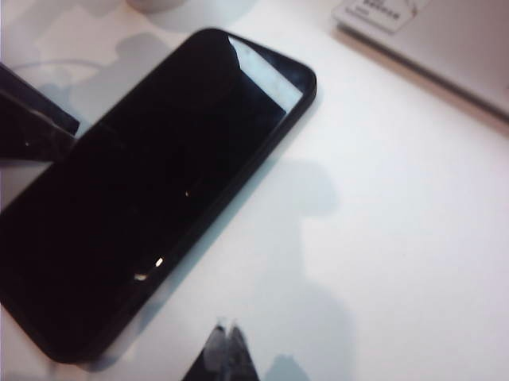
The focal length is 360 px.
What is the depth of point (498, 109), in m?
0.15
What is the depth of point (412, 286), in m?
0.13
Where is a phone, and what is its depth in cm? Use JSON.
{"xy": [152, 190], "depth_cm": 15.5}
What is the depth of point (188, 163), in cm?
15.8
